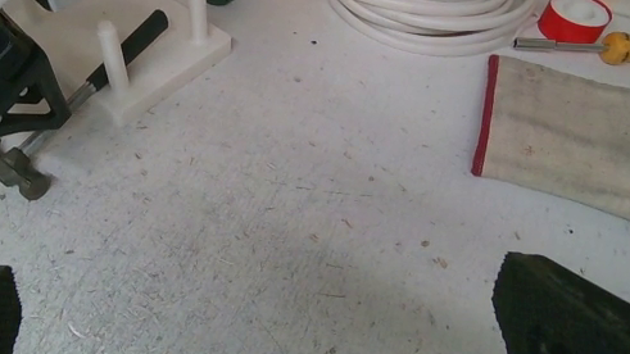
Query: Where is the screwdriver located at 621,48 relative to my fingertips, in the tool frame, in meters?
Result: 0.30 meters right, 0.06 meters down, 0.31 meters forward.
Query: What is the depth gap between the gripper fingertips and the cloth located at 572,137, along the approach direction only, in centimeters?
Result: 23 centimeters.
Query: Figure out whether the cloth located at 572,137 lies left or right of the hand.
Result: Right.
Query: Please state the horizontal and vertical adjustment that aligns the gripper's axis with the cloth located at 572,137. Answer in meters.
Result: 0.22 meters right, 0.10 meters down.
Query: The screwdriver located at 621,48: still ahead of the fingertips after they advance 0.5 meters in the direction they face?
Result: No.
